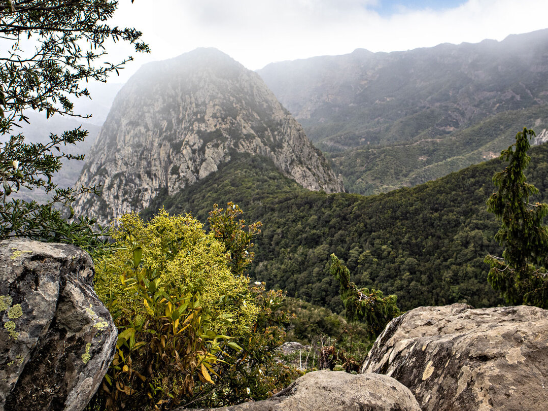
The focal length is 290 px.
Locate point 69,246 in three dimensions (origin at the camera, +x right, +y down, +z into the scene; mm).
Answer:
(-1385, 283, 2163)

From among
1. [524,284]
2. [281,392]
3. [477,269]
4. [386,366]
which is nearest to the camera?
[281,392]

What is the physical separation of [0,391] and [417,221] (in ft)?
180

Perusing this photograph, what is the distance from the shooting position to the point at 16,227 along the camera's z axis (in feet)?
7.76

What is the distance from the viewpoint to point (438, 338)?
3.52 meters

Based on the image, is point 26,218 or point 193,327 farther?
point 26,218

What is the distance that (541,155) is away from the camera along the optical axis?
54.8 metres

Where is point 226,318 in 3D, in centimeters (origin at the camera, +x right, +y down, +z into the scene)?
(-32, 79, 208)

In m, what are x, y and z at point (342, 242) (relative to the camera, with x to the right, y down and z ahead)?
(13.23, 7.02, 54.40)

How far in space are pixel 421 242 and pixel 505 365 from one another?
49.0 m

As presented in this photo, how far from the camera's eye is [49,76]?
339 centimetres

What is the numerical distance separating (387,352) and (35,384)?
3995mm

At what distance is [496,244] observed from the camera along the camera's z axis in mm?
37877

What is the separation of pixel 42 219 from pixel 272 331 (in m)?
2.38

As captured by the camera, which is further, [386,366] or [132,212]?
[386,366]

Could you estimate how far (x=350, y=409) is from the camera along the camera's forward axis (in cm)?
198

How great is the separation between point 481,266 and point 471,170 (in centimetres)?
2629

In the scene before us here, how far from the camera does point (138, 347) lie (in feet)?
6.53

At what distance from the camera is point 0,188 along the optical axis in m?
2.40

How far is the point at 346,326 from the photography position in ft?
59.0

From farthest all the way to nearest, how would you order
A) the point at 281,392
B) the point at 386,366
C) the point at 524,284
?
the point at 524,284
the point at 386,366
the point at 281,392

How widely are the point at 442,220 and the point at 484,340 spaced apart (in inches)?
2057
